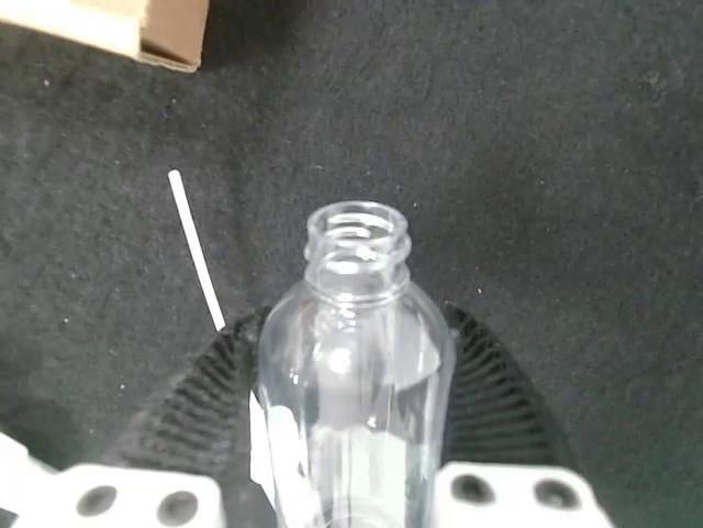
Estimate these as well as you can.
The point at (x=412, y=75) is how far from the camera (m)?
0.164 meters
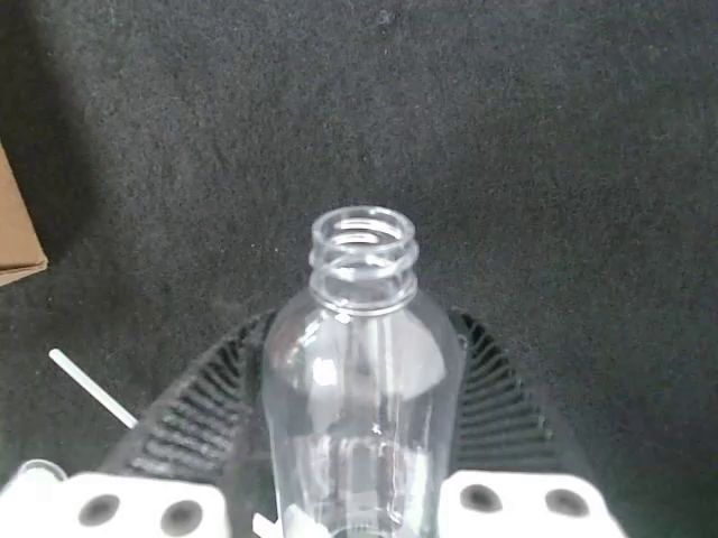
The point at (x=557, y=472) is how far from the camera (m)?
0.082 meters
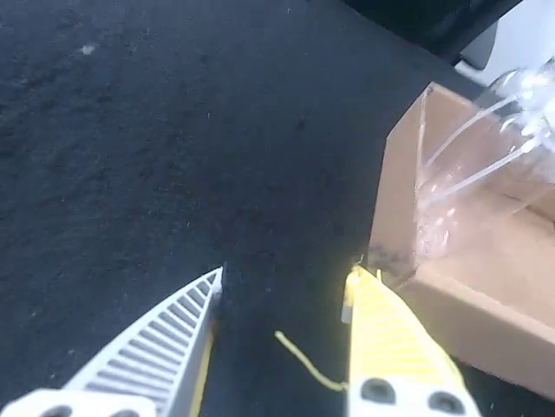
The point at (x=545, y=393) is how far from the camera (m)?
0.207 meters
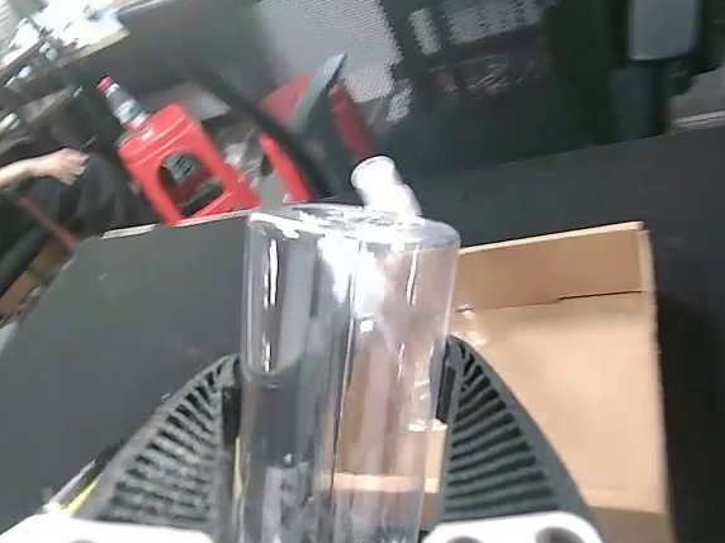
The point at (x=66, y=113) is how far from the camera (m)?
2.173 meters
